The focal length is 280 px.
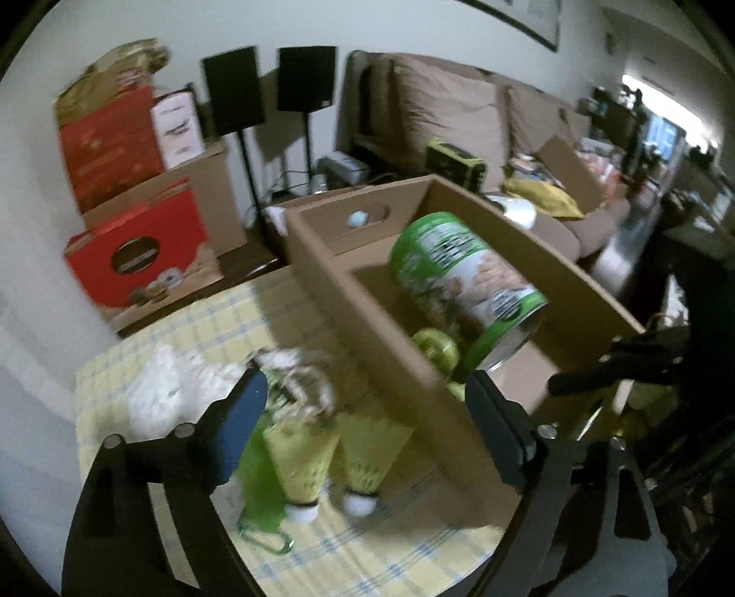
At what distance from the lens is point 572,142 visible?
1265 mm

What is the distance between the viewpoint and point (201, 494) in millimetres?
48

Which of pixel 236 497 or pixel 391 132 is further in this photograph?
pixel 391 132

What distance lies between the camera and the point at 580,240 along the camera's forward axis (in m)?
0.889

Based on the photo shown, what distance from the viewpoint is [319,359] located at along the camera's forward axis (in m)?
0.252

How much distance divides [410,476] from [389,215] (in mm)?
326

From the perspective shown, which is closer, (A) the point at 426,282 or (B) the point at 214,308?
(A) the point at 426,282

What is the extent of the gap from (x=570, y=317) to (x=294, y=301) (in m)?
0.332

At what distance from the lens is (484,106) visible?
887 millimetres

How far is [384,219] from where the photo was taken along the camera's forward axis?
1.292ft

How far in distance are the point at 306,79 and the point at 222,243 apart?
0.537m

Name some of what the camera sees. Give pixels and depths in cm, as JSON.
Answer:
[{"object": "brown sofa", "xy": [464, 114], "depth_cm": 83.6}, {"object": "worktop", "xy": [220, 316], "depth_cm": 31.0}, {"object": "shuttlecocks", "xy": [304, 459], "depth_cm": 16.8}]

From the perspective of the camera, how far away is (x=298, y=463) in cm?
16.6

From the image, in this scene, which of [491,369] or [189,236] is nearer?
[491,369]

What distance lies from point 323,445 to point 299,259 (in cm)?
20.0

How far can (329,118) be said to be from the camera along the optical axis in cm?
95.0

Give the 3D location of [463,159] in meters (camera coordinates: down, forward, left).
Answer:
(-0.301, 0.549, -0.217)

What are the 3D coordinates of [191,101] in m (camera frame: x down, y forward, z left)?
(-0.419, 0.416, 0.375)
